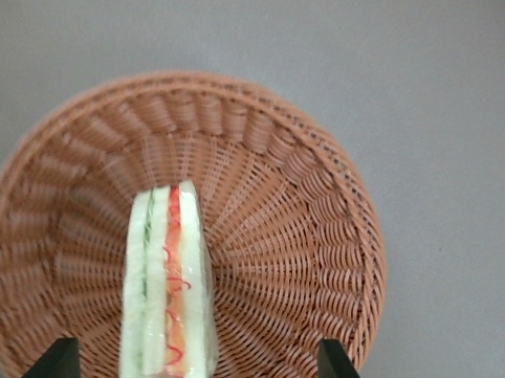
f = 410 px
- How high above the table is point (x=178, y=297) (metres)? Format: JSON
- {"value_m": 0.100}
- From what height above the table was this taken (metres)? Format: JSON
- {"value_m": 0.339}
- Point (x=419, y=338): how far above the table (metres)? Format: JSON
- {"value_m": 0.000}
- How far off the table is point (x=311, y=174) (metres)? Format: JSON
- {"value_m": 0.033}
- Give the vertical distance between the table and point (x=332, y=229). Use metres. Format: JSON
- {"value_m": 0.028}
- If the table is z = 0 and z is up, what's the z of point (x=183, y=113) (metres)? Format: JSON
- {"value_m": 0.028}
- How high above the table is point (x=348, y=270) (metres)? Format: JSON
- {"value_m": 0.039}
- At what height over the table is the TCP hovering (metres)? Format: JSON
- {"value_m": 0.181}
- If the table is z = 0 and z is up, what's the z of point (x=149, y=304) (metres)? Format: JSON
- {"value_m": 0.103}
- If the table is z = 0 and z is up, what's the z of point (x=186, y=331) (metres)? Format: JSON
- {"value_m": 0.109}
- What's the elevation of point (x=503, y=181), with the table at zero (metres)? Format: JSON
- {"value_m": 0.000}
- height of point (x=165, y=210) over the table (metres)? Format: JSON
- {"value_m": 0.059}
